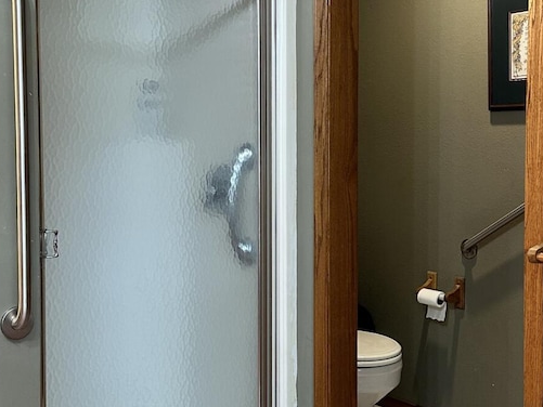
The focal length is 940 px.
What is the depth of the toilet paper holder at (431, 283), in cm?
371.5
